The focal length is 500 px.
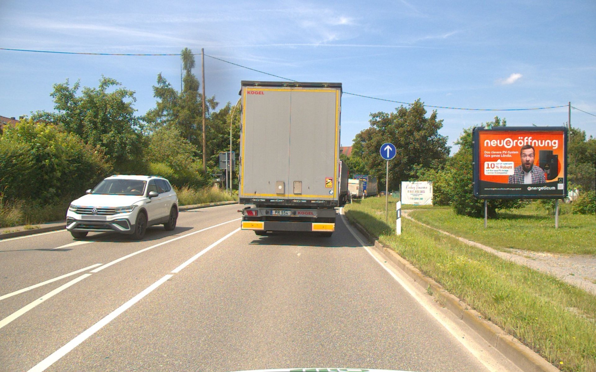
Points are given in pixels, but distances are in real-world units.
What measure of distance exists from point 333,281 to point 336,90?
592cm

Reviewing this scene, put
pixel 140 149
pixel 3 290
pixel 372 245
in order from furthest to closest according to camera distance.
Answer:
pixel 140 149
pixel 372 245
pixel 3 290

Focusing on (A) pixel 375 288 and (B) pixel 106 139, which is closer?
(A) pixel 375 288

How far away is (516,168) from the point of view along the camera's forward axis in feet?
67.9

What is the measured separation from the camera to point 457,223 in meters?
23.6

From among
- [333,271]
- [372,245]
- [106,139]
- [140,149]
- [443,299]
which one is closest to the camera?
[443,299]

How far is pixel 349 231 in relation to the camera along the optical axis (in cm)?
1740

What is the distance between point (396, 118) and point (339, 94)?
34017 mm

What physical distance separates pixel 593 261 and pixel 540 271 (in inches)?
162

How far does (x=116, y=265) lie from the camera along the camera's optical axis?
9.18 metres

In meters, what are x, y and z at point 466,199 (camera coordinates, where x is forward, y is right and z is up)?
(28.58, 9.35, -0.90)

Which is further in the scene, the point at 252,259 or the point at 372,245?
the point at 372,245

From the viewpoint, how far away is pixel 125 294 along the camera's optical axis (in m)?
6.88

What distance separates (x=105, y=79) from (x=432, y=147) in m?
27.9

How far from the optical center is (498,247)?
618 inches

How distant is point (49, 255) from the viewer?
34.4ft

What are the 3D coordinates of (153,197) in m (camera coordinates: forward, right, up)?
(14.50, -4.32, -0.41)

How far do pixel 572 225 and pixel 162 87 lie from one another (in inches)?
1491

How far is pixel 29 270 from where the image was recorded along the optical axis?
27.8ft

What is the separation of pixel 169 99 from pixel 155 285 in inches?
1658

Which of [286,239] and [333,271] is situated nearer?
[333,271]

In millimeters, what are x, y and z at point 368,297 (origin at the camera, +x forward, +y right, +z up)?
(6908, 905, -1510)

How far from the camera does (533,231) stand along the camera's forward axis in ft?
62.8
